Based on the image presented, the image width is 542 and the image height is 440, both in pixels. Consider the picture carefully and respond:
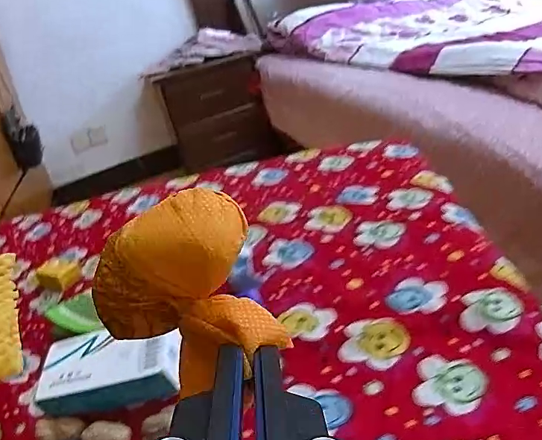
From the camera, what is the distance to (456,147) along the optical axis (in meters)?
0.830

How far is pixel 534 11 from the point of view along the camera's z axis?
5.555 ft

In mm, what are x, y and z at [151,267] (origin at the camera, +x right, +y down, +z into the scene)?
(-34, 13, 127)

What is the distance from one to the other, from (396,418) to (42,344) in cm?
26.8

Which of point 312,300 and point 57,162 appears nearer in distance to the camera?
point 312,300

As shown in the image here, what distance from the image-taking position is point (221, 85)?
6.105 feet

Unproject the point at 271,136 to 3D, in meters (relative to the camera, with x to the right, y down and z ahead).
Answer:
(0.001, -0.360, 1.981)

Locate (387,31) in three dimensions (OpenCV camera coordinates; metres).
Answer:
(0.453, -0.728, 1.643)

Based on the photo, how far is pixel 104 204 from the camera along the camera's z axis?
545 mm

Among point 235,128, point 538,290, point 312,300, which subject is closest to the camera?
point 312,300

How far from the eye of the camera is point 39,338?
12.91 inches

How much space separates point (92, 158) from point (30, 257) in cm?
178.8

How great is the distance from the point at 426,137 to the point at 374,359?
30.19 inches

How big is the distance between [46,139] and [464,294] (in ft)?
7.074

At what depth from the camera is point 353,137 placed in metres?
1.241

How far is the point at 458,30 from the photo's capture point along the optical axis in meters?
1.520

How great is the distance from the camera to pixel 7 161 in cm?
149.7

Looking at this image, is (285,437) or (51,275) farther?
(51,275)

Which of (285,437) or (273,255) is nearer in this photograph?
(285,437)

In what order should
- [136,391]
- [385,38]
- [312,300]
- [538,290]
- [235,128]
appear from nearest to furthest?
[136,391], [312,300], [538,290], [385,38], [235,128]

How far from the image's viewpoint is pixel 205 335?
4.95 inches

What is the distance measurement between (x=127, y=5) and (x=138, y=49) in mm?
222

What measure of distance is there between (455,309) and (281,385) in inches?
7.52
